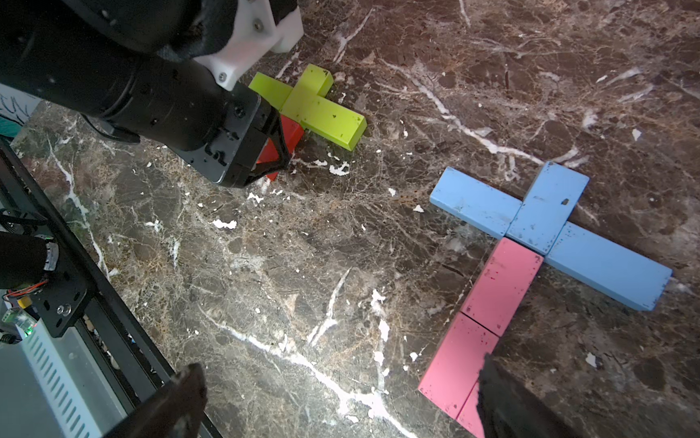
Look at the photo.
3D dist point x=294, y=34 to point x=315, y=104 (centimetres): 7.0
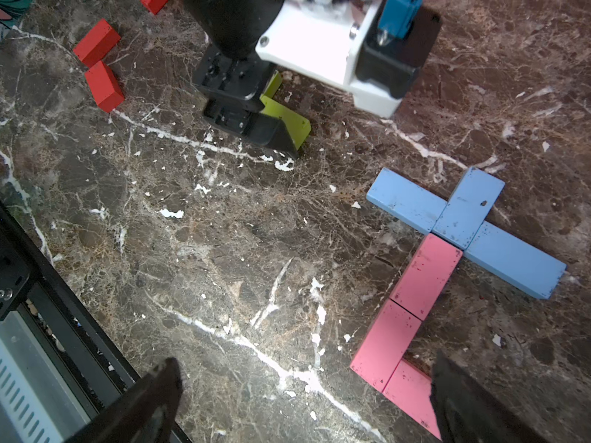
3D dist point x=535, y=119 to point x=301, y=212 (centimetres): 22.0
